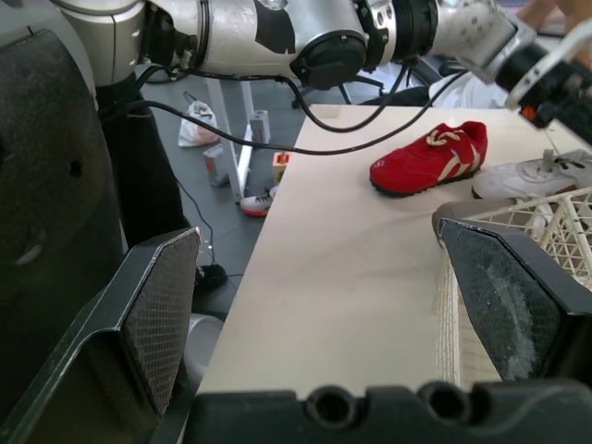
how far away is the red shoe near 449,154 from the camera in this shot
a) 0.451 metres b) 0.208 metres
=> a
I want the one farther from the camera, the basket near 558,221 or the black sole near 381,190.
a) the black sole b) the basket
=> a
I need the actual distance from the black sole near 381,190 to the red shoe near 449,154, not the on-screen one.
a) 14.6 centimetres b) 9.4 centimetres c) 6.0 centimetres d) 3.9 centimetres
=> b
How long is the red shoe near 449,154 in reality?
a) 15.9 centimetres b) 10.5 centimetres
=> a
